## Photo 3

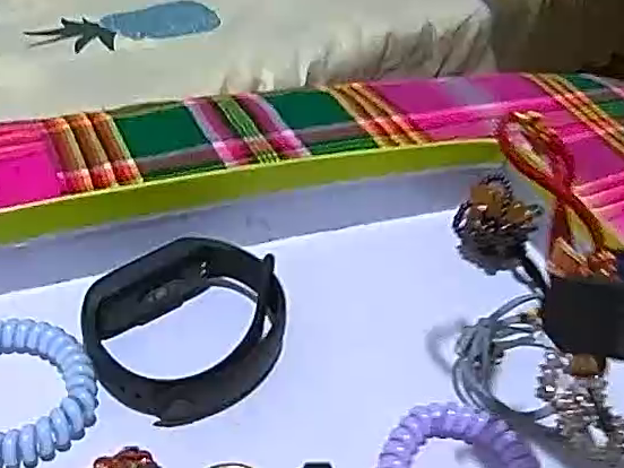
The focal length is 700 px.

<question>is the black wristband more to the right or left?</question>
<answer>left</answer>
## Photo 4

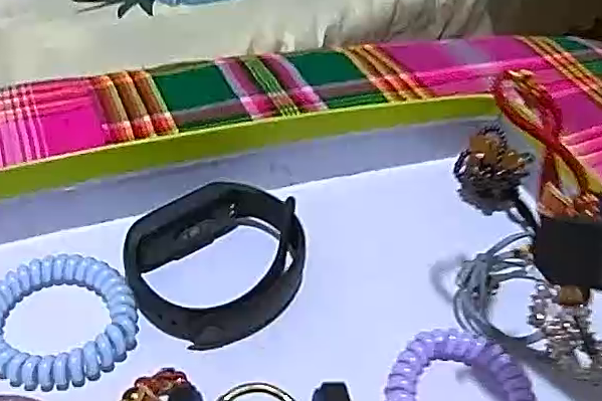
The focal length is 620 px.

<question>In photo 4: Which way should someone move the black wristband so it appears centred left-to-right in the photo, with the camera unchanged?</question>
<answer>right</answer>
